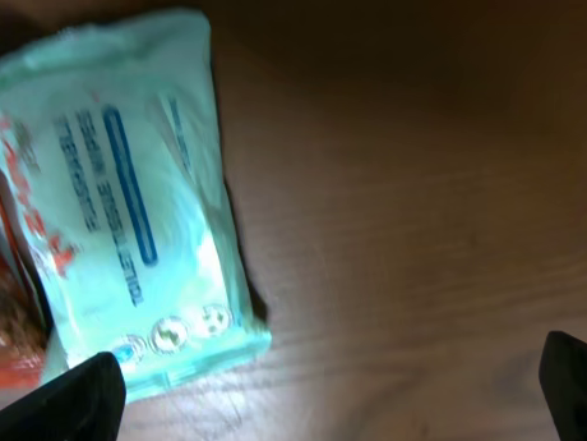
How far does the TCP still need to travel forward to reach the level of the packet at (87, 110) in millimeters? Leave out the unit.
43
what's the in-plane offset to the packet at (87, 110) from the tool tip's line
(in millimeters)
left by 64, then up by 54
